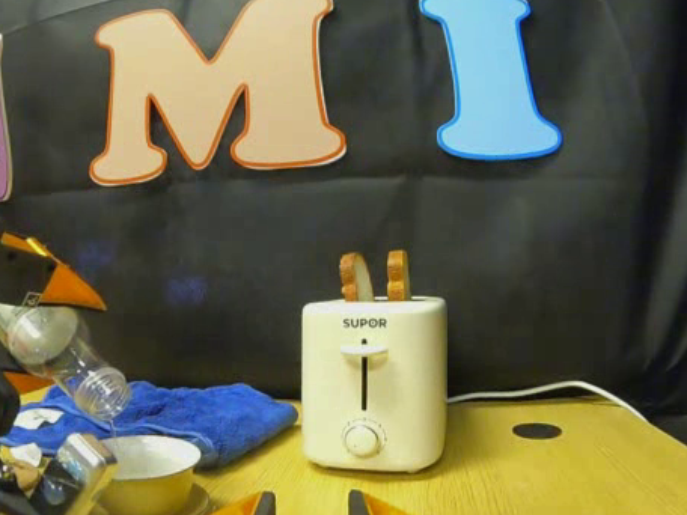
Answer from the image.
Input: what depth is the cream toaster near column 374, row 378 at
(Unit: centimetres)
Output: It's roughly 39.2 cm from the lens.
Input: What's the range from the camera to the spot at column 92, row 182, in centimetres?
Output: Estimated at 66.5 cm.
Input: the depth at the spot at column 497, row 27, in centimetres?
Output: The depth is 59.8 cm.
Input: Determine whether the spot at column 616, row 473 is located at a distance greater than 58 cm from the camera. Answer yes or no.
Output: No
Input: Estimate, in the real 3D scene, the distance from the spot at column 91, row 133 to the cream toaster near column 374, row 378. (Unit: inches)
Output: I'd say 24.0 in.
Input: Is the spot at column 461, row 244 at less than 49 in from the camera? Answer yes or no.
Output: Yes
